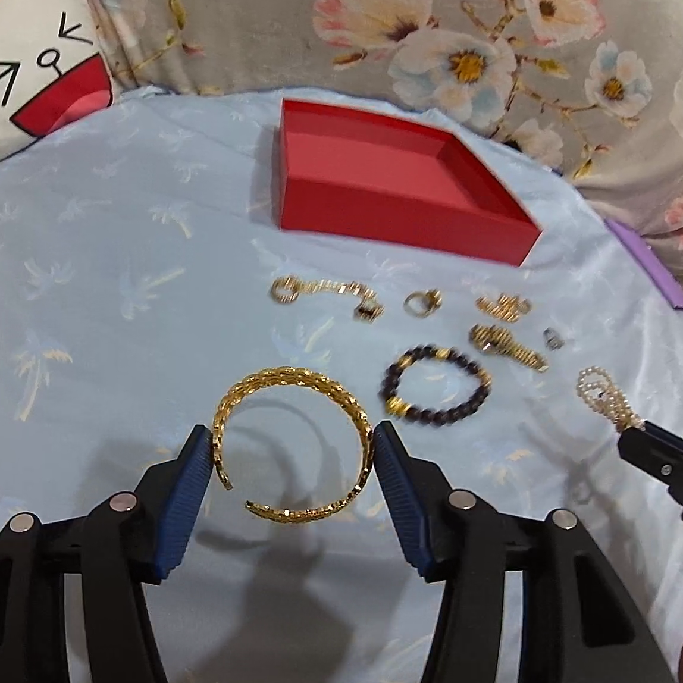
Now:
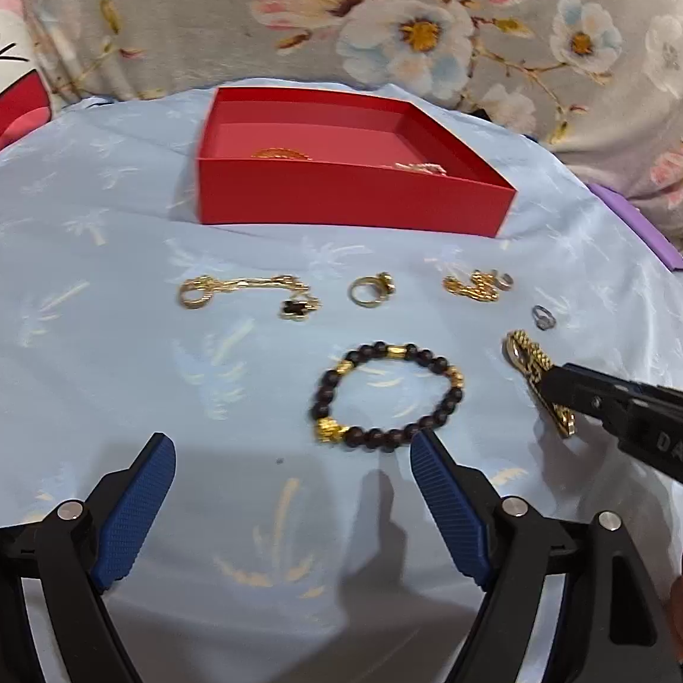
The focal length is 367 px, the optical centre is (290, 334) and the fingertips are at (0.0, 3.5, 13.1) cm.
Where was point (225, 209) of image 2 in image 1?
[302, 219]
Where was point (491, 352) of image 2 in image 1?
[511, 362]
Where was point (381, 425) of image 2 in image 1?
[431, 407]
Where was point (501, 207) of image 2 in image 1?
[528, 242]
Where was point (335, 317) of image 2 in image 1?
[395, 322]
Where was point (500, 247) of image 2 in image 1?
[523, 276]
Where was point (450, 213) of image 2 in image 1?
[484, 243]
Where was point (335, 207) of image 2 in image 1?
[394, 229]
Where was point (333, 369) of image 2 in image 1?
[396, 363]
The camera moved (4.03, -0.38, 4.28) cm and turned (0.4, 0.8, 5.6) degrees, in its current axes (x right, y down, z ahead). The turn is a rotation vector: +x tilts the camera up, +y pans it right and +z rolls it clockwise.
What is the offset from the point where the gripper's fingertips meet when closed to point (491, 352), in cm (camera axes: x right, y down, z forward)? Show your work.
In image 1: (511, 362)
Lens distortion: too large to triangulate
Depth by eye ≈ 18.1 cm
Right of the camera ≈ 11.1 cm
Down from the camera ≈ 1.0 cm
From the fingertips = (right, down, depth) − fingertips = (11.1, 1.0, 18.1) − (0.0, 3.5, 13.1) = (11.1, -2.5, 5.0) cm
Between the fingers? no
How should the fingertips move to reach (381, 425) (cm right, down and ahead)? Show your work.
In image 1: (431, 407)
Lens distortion: too large to triangulate
Depth by eye ≈ 14.6 cm
Right of the camera ≈ 3.8 cm
Down from the camera ≈ 3.8 cm
From the fingertips = (right, down, depth) − fingertips = (3.8, 3.8, 14.6) − (0.0, 3.5, 13.1) = (3.8, 0.3, 1.5) cm
Between the fingers? maybe
